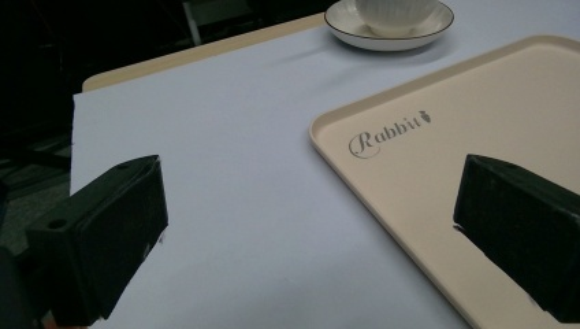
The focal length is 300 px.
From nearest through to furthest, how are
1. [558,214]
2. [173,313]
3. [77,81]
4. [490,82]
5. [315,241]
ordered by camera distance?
[558,214]
[173,313]
[315,241]
[490,82]
[77,81]

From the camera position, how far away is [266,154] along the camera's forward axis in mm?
289

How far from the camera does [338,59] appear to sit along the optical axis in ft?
1.356

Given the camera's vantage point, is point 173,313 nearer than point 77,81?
Yes

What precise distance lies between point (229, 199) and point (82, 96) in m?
0.286

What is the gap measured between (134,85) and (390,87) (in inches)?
13.19

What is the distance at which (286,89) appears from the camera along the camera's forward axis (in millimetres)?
367

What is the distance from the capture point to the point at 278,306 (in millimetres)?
188

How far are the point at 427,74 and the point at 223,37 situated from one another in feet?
6.434

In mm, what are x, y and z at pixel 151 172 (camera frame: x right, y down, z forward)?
(-39, 2, 84)

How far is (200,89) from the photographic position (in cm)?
38.0

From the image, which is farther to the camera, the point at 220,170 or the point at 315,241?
the point at 220,170

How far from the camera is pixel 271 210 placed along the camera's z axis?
9.51 inches

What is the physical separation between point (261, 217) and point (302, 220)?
1.29 inches

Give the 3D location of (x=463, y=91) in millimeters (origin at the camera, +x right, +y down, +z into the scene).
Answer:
(198, -84, 338)

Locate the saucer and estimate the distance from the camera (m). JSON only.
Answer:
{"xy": [390, 44], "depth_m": 0.385}

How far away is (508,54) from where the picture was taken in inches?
15.08

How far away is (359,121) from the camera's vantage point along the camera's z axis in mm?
311
